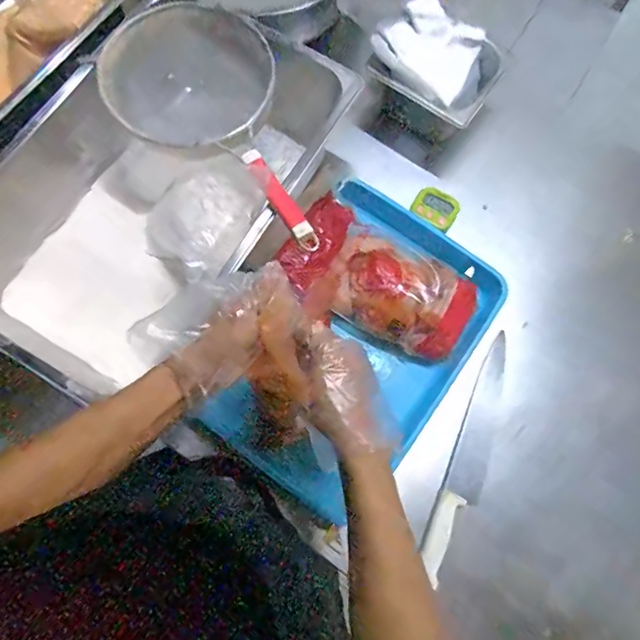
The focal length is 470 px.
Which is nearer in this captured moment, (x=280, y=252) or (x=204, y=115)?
(x=280, y=252)

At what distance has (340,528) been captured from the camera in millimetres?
411

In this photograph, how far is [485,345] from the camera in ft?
2.253

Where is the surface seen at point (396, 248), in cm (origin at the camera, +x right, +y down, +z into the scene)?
(10.8, -10.1, 66.3)

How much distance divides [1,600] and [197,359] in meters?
0.213

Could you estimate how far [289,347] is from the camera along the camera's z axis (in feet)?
1.437

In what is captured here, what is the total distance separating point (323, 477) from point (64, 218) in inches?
21.12

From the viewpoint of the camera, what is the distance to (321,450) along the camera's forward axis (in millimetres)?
429

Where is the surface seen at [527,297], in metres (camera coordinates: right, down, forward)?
(0.325, -0.035, 0.742)

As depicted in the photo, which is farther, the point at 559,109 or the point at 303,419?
the point at 559,109

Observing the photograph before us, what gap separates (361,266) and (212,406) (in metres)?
0.318

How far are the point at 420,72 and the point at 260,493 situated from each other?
627 mm

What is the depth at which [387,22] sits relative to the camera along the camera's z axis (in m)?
0.718

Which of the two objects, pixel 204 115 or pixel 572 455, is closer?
pixel 572 455

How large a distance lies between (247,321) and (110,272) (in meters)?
0.352

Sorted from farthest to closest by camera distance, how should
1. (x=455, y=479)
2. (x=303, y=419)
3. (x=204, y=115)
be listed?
(x=204, y=115) > (x=455, y=479) > (x=303, y=419)

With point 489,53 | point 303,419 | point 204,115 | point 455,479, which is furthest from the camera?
point 204,115

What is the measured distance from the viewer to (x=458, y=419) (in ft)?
2.153

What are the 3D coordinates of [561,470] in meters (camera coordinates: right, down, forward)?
(0.340, 0.211, 0.667)

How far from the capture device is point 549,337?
2.383 ft

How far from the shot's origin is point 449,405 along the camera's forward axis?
672 millimetres

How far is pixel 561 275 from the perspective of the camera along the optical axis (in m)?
0.709

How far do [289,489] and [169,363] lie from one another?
0.153 meters
